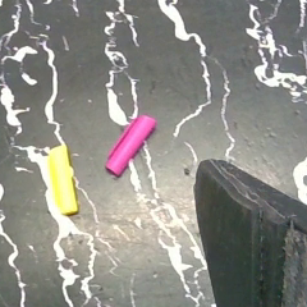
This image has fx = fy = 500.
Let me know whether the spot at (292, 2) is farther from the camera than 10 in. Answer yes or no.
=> Yes.
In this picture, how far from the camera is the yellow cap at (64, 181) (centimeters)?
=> 31 cm.
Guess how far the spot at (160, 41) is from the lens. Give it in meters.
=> 0.34 m.
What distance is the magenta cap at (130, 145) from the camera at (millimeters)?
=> 314 mm.
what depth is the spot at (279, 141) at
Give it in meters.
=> 0.33 m.
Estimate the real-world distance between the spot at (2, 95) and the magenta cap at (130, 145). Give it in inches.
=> 4 in.
